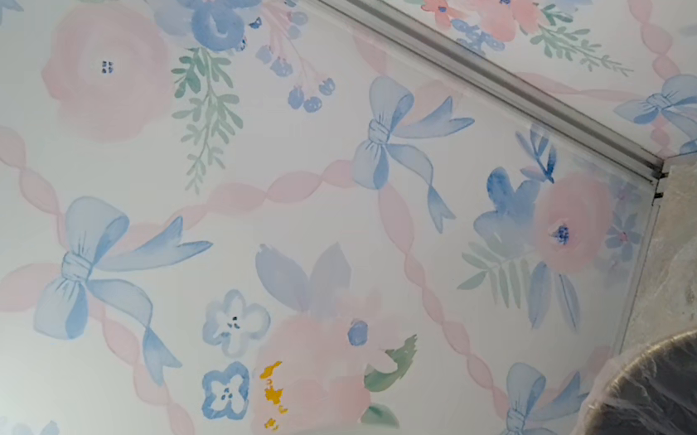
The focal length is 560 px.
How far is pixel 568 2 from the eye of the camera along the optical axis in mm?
571

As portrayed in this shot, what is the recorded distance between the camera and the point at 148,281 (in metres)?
0.637

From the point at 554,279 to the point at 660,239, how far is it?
0.489 ft

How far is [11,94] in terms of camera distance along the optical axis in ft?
2.033

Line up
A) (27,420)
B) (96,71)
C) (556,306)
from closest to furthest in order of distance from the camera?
(27,420), (96,71), (556,306)

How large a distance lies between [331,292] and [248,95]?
9.68 inches

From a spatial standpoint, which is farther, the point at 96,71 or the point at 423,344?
the point at 423,344

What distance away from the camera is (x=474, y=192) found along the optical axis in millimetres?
753

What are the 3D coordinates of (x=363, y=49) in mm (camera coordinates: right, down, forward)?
(22, -207, 730)

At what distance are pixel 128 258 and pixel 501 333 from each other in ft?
1.564

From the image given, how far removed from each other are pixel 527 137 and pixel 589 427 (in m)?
0.492

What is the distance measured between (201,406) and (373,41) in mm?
468

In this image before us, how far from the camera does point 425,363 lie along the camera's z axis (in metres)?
0.716

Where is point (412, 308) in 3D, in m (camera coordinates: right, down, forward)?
(0.085, 0.110, 0.718)

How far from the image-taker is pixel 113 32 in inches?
25.84

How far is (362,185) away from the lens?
716 mm

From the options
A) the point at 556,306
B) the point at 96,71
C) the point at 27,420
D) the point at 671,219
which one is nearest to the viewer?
the point at 27,420

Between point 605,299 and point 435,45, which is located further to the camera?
point 605,299

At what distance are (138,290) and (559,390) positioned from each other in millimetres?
563

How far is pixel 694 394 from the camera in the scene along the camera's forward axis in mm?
321

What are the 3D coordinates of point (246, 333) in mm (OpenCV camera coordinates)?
(-115, 125, 660)

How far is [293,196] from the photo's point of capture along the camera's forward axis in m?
0.691

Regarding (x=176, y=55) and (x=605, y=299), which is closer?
(x=176, y=55)
